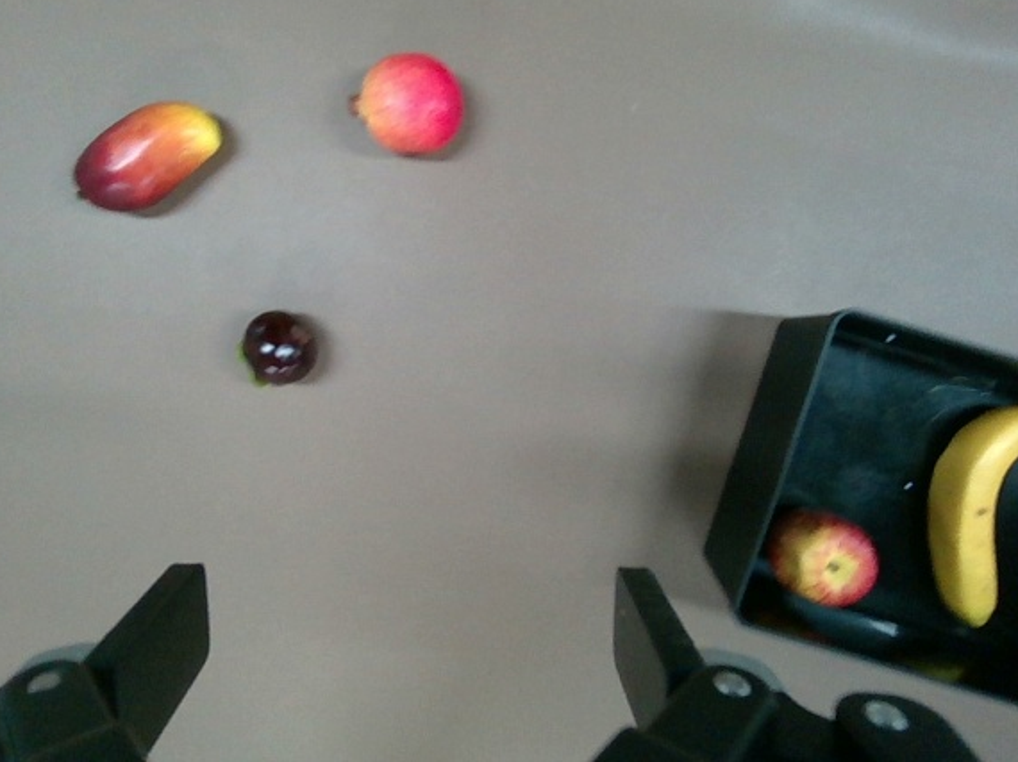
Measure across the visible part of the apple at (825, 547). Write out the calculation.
Actual span ≈ 6.7 cm
Edge pixels: (805, 596), (839, 517)
Span in the image = √((839 − 805)² + (596 − 517)²) = 86 px
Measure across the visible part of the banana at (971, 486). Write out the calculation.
Actual span ≈ 16.2 cm
Edge pixels: (953, 611), (982, 415)
Span in the image = √((982 − 953)² + (611 − 415)²) = 198 px
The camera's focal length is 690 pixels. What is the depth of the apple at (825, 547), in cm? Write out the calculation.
Distance from the camera = focal length × actual span / span in the image = 690 × 6.7 / 86 = 53.8 cm
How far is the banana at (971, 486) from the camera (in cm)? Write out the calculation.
Distance from the camera = focal length × actual span / span in the image = 690 × 16.2 / 198 = 56.5 cm
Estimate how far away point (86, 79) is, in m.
0.580
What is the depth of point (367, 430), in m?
0.598
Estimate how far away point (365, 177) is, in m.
0.579
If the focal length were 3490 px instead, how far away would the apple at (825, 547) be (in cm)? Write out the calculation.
Distance from the camera = focal length × actual span / span in the image = 3490 × 6.7 / 86 = 271.9 cm
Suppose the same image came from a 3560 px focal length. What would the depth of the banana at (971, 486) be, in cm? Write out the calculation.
Distance from the camera = focal length × actual span / span in the image = 3560 × 16.2 / 198 = 291.3 cm
